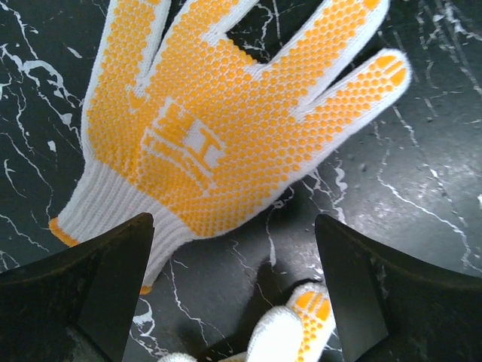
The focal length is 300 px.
The approach depth from the fingertips to the orange-palmed glove @ x=198, y=132 is about 3.6 centimeters.
Distance from the claw tips to the yellow glove @ x=294, y=332 is estimated at 6.8 centimeters.
Compared with the fingertips, the orange-palmed glove @ x=198, y=132 sits off to the side by 1.8 centimeters to the left.
